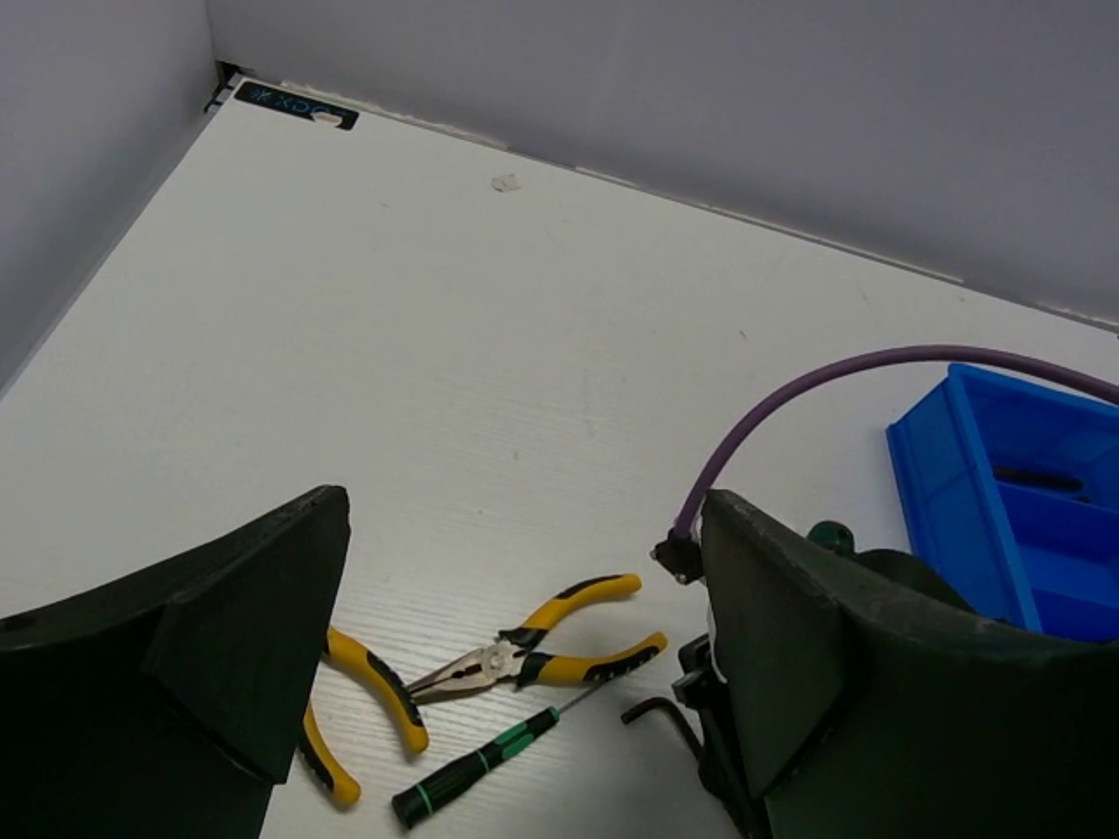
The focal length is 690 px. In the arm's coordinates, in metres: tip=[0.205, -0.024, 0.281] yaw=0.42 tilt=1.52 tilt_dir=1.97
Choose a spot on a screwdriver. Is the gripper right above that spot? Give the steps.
Screwdriver: pixel (448, 782)
Going straight down, the gripper lands at: (396, 751)
Offset right in the picture ≈ 0.027 m
Offset up in the picture ≈ -0.015 m
Picture right, in the arm's axes = (cos(yaw), sin(yaw)) = (cos(0.42), sin(0.42)) = (0.913, 0.408)
Picture up, in the arm's axes = (-sin(yaw), cos(yaw)) = (-0.408, 0.913)
Move = offset right · picture right + offset up · picture up = 0.027 · (0.913, 0.408) + (-0.015) · (-0.408, 0.913) = (0.031, -0.003) m
Target = tip + move = (0.205, -0.024) + (0.031, -0.003) = (0.236, -0.027) m
Distance to move = √(0.031² + (-0.003)²) = 0.031 m
Lined up (within 0.02 m)? 0.031 ≥ 0.02, so no
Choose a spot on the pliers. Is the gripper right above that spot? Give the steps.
Pliers: pixel (507, 659)
Going straight down, the gripper lands at: (396, 751)
Offset right in the picture ≈ 0.056 m
Offset up in the picture ≈ 0.051 m
Picture right, in the arm's axes = (cos(yaw), sin(yaw)) = (cos(0.42), sin(0.42)) = (0.913, 0.408)
Picture up, in the arm's axes = (-sin(yaw), cos(yaw)) = (-0.408, 0.913)
Move = offset right · picture right + offset up · picture up = 0.056 · (0.913, 0.408) + 0.051 · (-0.408, 0.913) = (0.030, 0.069) m
Target = tip + move = (0.205, -0.024) + (0.030, 0.069) = (0.235, 0.045) m
Distance to move = √(0.030² + 0.069²) = 0.075 m
Lined up (within 0.02 m)? 0.075 ≥ 0.02, so no
